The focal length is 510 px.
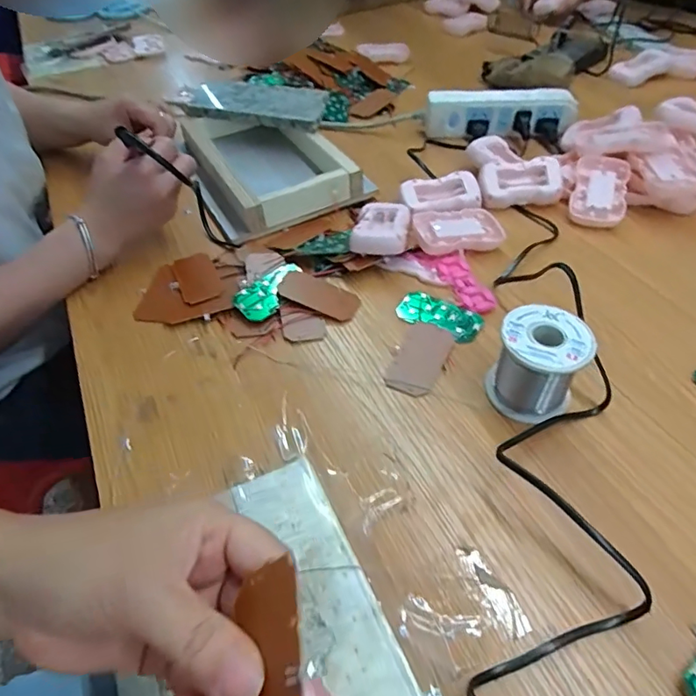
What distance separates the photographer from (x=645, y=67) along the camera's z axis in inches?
31.55

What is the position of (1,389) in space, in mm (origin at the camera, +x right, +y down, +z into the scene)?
(-399, 48, 586)

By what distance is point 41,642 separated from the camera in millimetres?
189

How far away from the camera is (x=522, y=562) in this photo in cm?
31.2

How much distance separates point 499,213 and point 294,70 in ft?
1.351

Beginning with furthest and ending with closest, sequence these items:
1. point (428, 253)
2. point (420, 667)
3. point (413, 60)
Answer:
point (413, 60)
point (428, 253)
point (420, 667)

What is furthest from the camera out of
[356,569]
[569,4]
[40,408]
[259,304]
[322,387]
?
[569,4]

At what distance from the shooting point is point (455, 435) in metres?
0.370

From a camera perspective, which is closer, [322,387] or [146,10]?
[322,387]

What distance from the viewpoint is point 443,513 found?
332mm

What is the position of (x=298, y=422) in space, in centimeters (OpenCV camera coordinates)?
(-3.7, 5.6, 38.3)

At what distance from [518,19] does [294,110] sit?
71.3 centimetres

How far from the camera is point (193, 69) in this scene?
922 millimetres

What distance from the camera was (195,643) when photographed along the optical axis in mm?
165

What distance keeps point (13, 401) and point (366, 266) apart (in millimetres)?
449

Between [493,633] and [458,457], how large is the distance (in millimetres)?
111

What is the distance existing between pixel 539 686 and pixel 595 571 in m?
0.076

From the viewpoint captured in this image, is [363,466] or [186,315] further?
[186,315]

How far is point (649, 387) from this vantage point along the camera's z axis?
1.275ft

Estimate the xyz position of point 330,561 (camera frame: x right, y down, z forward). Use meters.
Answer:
(-0.011, 0.128, 0.307)

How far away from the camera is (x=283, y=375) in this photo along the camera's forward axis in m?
0.416

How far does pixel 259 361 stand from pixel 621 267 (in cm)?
36.4

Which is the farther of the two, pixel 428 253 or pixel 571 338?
pixel 428 253
